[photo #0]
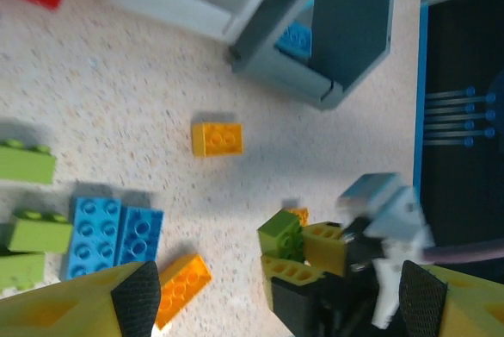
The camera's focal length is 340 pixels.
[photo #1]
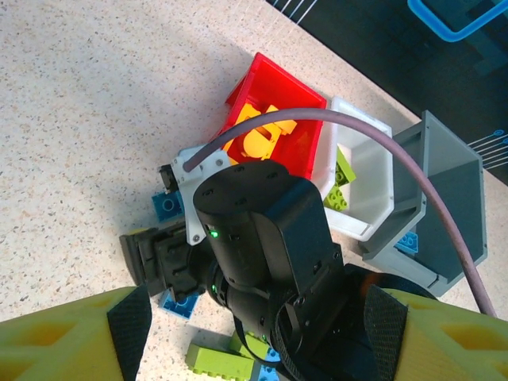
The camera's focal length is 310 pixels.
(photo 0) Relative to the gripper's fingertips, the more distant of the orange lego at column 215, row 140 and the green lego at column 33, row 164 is the orange lego.
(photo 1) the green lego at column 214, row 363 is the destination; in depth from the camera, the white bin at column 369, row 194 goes closer
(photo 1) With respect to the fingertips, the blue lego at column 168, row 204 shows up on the left side of the frame.
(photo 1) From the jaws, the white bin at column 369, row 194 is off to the right as seen in the photo.
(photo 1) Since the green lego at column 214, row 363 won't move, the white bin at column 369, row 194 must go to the left in the image to meet it.
